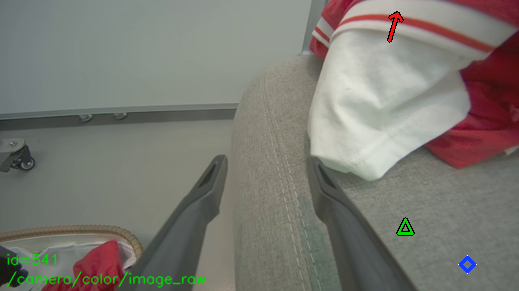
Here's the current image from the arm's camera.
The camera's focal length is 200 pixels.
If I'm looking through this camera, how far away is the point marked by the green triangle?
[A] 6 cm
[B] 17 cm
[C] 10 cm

[C] 10 cm

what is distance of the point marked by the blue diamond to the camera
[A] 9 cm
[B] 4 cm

[A] 9 cm

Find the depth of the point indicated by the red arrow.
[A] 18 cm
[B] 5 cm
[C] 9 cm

[C] 9 cm

